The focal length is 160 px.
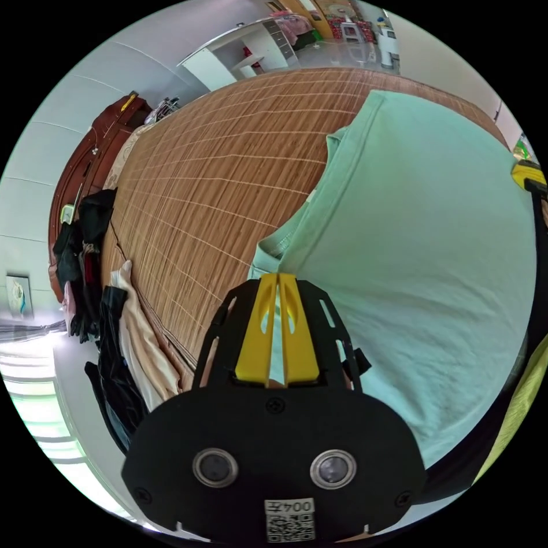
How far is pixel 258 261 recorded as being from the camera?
266 millimetres

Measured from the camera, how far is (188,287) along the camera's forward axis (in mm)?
366

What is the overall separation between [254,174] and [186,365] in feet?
1.636

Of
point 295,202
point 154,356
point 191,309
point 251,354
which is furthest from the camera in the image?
point 154,356

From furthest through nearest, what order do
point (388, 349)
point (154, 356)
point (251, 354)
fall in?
point (154, 356)
point (388, 349)
point (251, 354)

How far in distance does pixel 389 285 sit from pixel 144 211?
853 millimetres

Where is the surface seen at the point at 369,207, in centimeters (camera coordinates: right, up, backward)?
(14.1, 10.0, -20.9)

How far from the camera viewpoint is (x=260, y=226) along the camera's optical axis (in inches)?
11.60

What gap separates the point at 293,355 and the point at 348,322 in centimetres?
17.2

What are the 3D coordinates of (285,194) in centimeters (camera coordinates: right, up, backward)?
(2.1, 14.6, -27.9)

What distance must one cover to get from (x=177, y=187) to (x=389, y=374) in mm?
700

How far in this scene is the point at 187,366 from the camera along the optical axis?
1.170 feet

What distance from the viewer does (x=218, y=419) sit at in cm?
3.9

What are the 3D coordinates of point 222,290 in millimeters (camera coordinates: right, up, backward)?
(-104, -32, -320)

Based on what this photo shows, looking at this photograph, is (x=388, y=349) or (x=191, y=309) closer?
(x=388, y=349)

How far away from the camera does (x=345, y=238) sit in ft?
0.730

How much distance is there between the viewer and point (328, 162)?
24.1 cm

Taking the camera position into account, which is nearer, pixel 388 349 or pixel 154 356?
pixel 388 349

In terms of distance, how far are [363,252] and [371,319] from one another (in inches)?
3.69

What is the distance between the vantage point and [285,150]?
0.288 metres

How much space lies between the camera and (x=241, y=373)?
0.059 m

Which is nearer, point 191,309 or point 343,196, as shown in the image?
point 343,196

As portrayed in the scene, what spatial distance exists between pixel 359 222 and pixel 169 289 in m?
0.469
